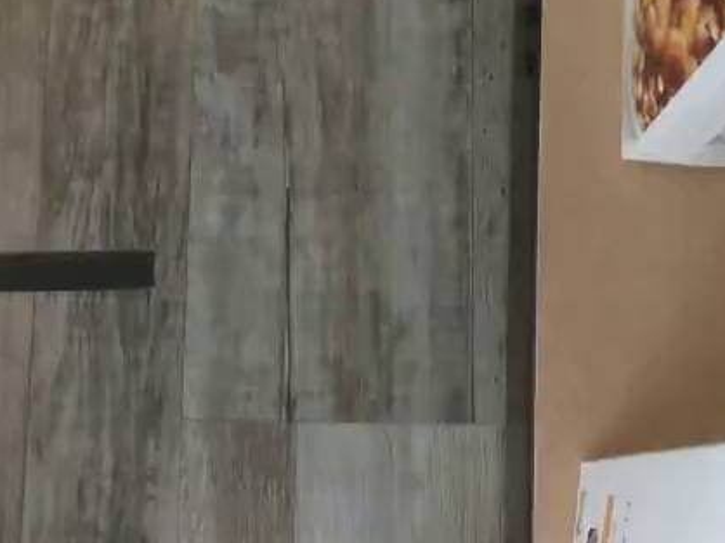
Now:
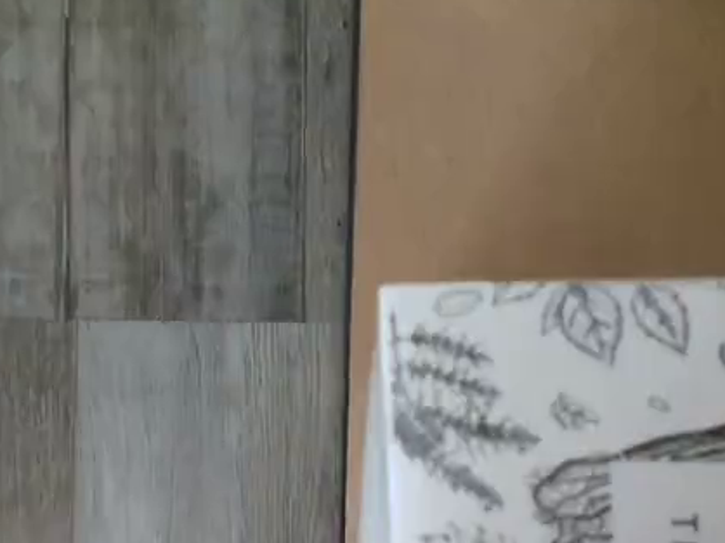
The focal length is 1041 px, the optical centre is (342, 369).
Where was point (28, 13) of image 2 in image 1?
[258, 185]
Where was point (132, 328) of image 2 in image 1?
[338, 428]
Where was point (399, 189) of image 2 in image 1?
[571, 331]
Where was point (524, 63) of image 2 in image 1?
[664, 238]
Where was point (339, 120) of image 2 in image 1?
[498, 266]
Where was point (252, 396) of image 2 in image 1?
[433, 482]
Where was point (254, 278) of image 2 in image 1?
[433, 389]
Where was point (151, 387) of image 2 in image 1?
[354, 475]
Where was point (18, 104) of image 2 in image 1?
[250, 255]
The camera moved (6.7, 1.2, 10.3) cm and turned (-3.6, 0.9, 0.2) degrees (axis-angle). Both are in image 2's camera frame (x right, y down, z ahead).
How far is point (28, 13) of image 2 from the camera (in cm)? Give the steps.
Same point in image 1: (258, 185)
Lens distortion: small
Without the rotation = (258, 185) rotated by (3.6, -0.9, -0.2) degrees = (240, 117)
Disparity in x = 240 - 28 = 212 px
Pixels from centre = 240 - 342 = -102 px
Depth = (focal length × move right - pixels from centre × move ahead) / disparity = (1041 × 6.7 - (-102) × 10.3) / 212 = (6974.7 - (-1050.6)) / 212 = 8025.3 / 212 = 37.9 cm
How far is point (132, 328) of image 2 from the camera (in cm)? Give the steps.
Same point in image 1: (338, 428)
Lens distortion: small
Without the rotation = (338, 428) rotated by (3.6, -0.9, -0.2) degrees = (322, 363)
Disparity in x = 322 - 132 = 190 px
Pixels from centre = 322 - 342 = -20 px
Depth = (focal length × move right - pixels from centre × move ahead) / disparity = (1041 × 6.7 - (-20) × 10.3) / 190 = (6974.7 - (-206)) / 190 = 7180.7 / 190 = 37.8 cm
